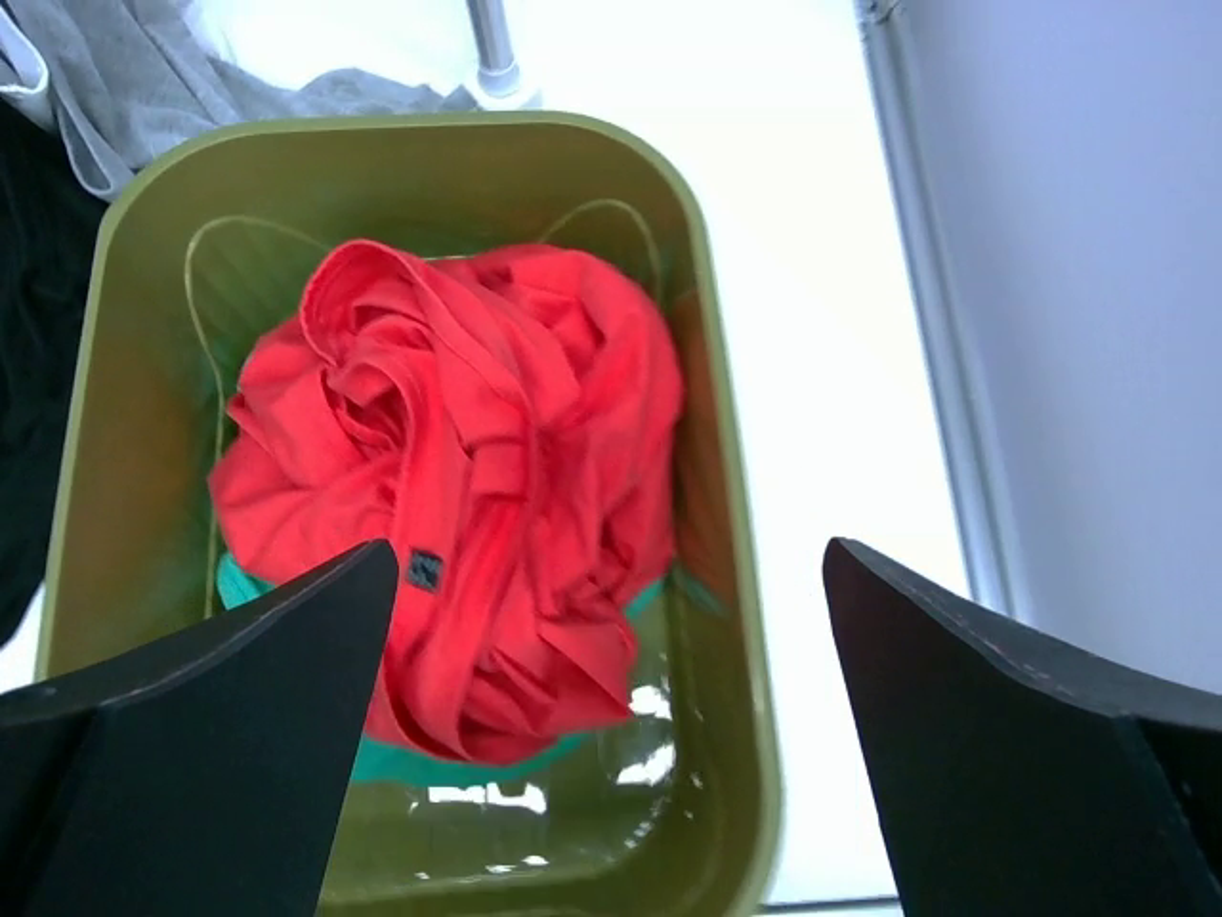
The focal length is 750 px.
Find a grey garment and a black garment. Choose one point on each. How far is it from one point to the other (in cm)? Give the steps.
Grey garment: pixel (138, 86), depth ≈ 44.2 cm
Black garment: pixel (48, 218), depth ≈ 40.5 cm
Difference across the image ≈ 9.5 cm
Depth difference = 44.2 − 40.5 = 3.7 cm
Total distance = √(difference across the image² + depth difference²) = √(9.5² + 3.7²) = 10.2 cm
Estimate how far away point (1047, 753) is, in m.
0.07
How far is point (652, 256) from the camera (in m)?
0.40
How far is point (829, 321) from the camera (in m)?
0.53
